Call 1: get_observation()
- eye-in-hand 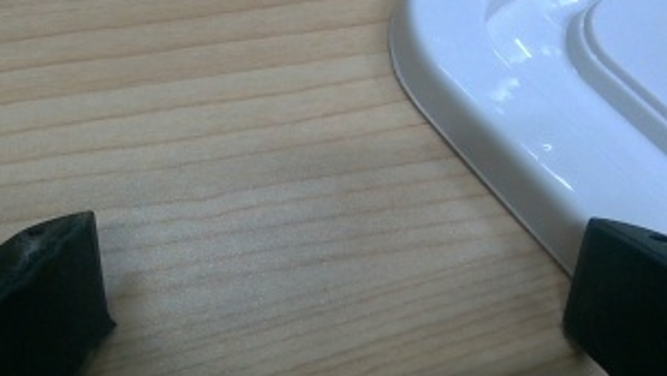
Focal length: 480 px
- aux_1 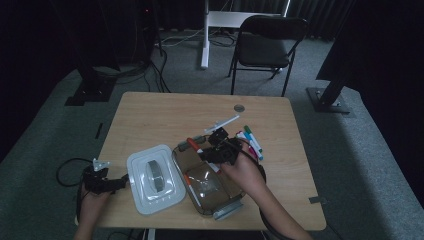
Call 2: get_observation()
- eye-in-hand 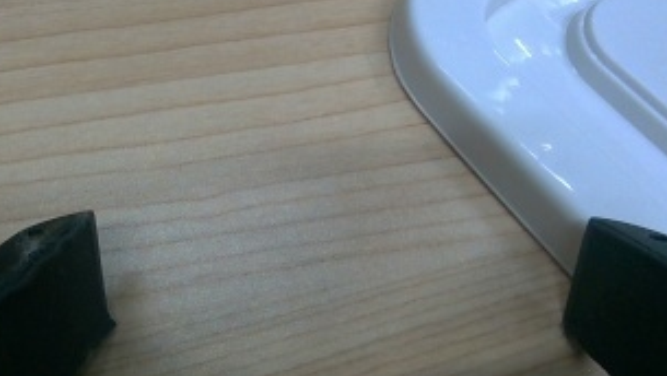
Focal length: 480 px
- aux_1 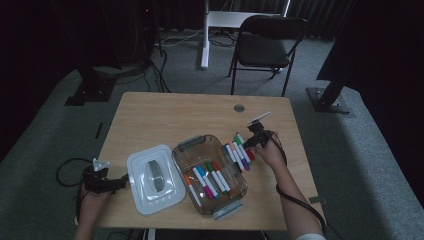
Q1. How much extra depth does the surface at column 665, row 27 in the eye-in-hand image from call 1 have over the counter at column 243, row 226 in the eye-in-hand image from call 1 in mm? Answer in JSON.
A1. {"answer_mm": 27}

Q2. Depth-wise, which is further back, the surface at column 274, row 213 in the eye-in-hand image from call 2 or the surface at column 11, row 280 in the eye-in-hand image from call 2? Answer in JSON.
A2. {"answer": "surface at column 274, row 213 in the eye-in-hand image from call 2"}

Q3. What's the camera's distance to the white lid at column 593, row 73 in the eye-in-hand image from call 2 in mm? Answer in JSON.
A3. {"answer_mm": 126}

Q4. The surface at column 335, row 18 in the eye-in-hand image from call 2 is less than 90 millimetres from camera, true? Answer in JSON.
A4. {"answer": false}

